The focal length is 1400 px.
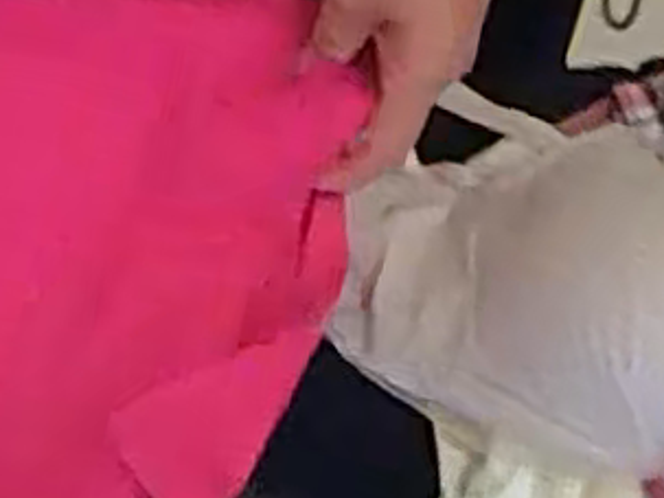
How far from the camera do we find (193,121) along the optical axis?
570 millimetres

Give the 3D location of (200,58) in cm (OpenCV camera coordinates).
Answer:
(-5.4, -7.8, 57.0)

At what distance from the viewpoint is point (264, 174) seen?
1.866 feet

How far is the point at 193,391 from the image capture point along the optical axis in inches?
22.03

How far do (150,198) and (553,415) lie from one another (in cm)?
18.3

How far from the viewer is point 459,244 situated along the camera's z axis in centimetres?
58.5

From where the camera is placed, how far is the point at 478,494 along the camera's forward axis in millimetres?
544

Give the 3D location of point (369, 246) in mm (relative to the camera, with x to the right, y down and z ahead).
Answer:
(16, -1, 603)

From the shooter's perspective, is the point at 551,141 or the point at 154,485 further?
the point at 551,141

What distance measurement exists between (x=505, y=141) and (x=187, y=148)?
152 millimetres

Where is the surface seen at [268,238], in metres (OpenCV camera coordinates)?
(-0.026, -0.005, 0.570)

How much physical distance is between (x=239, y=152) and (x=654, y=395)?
0.189 meters

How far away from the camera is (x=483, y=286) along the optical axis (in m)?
0.568

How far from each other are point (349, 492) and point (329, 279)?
0.115 metres

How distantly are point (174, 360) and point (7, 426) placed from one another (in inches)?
2.75

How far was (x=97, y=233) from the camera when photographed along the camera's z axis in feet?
1.865

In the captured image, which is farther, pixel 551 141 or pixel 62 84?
pixel 551 141

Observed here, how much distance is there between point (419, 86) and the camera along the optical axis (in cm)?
54.7

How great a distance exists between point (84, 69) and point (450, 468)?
21.8 centimetres

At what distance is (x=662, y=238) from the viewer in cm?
55.2

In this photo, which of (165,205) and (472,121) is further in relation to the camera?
(472,121)
